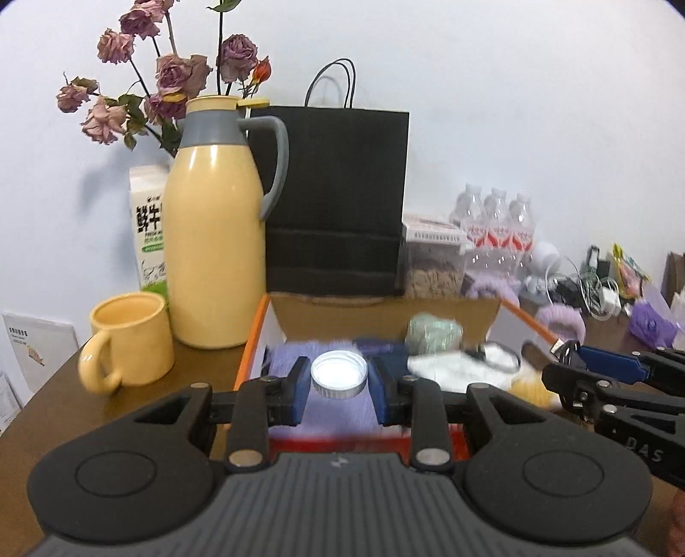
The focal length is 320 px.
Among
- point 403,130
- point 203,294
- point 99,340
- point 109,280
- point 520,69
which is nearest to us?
point 99,340

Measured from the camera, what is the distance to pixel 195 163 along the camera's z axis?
319 millimetres

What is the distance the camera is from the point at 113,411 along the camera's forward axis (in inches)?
9.66

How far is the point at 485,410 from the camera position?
0.076 meters

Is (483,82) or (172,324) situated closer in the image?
(172,324)

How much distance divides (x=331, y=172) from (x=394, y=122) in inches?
4.94

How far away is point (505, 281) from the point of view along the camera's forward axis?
0.522 m

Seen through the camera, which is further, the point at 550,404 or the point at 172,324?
the point at 172,324

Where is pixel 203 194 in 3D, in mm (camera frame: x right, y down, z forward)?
(-152, -102, 323)

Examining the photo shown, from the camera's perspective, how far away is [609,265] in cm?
59.6

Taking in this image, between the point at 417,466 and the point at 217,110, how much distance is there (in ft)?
1.261

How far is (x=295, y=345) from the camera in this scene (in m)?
0.317

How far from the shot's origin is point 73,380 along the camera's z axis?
0.885 ft

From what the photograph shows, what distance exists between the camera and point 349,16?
45.2cm

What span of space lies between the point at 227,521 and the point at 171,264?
36.6 cm

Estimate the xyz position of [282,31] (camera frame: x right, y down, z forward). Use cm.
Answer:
(-11.0, -48.3, 45.9)

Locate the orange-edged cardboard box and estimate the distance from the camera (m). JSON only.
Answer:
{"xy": [253, 339], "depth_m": 0.273}

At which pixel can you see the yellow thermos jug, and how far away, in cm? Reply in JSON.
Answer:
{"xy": [214, 240], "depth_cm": 34.1}

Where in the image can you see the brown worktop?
[52,403]

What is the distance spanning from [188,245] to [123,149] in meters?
0.413
